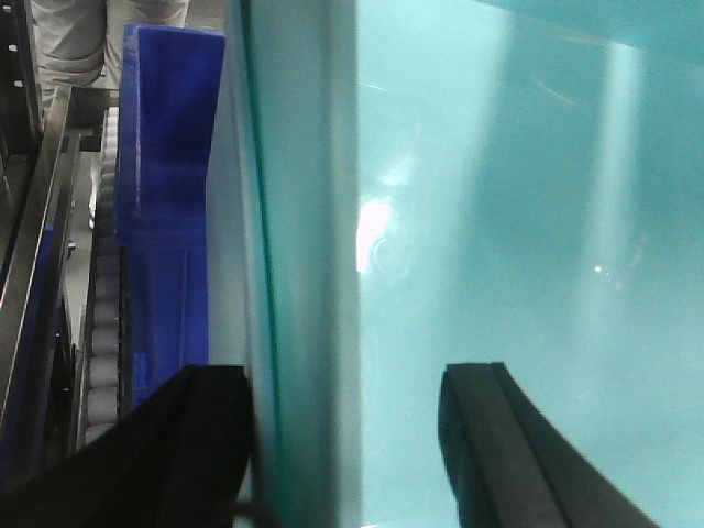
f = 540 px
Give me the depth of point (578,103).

9.3 in

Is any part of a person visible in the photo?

Yes, at the top left.

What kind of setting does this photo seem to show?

It looks like an industrial or warehouse area with a conveyor line.

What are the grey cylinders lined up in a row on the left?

Conveyor rollers

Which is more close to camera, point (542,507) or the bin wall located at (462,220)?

point (542,507)

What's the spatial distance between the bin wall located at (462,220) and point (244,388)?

5.5 in

